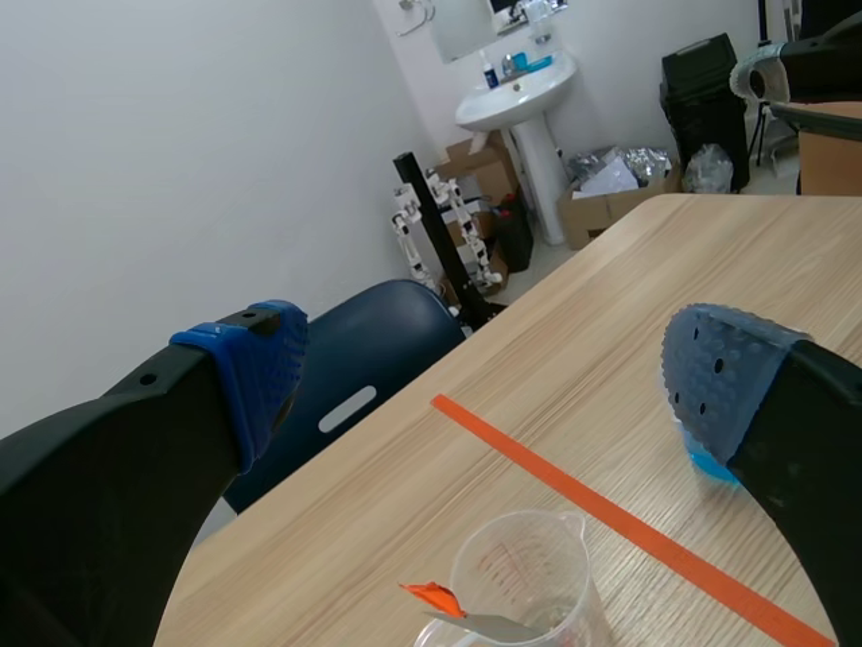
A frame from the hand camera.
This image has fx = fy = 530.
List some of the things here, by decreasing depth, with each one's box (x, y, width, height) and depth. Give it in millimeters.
cardboard box: [436, 132, 83, 74]; 2532 mm
cardboard box: [558, 164, 125, 85]; 2330 mm
white pedestal sink: [455, 51, 121, 194]; 2109 mm
clear plastic bag: [683, 144, 51, 50]; 2081 mm
black trash bin: [660, 34, 90, 157]; 2050 mm
cardboard box: [791, 102, 71, 93]; 931 mm
dark blue chair: [225, 280, 240, 232]; 851 mm
blue container: [676, 421, 62, 63]; 416 mm
clear plastic measuring cup: [415, 511, 196, 136]; 388 mm
orange tape strip: [432, 395, 402, 252]; 342 mm

